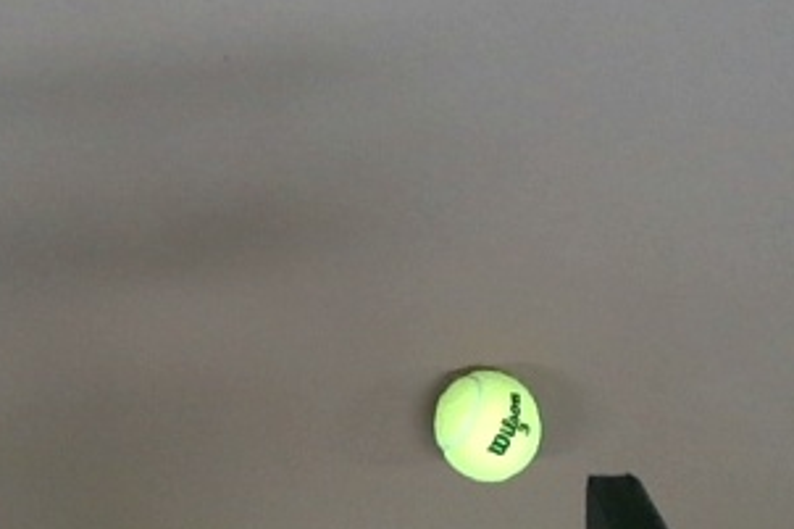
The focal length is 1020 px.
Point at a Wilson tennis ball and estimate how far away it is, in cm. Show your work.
Pixel: (487, 422)
Opposite edges: (487, 369), (487, 480)
Size in the image = 480 − 369 = 111 px
Real size ≈ 6.8 cm
Distance = focal length × real size ÷ size in the image = 1020 × 6.8 ÷ 111 = 62.5 cm
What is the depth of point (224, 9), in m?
0.636
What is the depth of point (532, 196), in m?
0.659
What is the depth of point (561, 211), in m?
0.661
